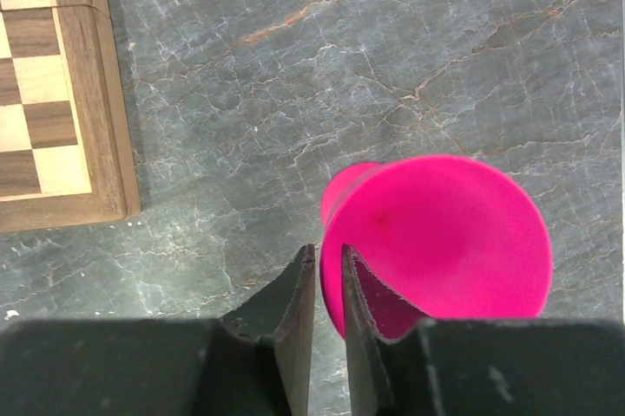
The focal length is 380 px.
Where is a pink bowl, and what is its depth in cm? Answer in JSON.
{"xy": [437, 217], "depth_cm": 15.7}
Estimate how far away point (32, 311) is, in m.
0.291
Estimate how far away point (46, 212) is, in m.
0.259
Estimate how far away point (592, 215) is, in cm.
30.8
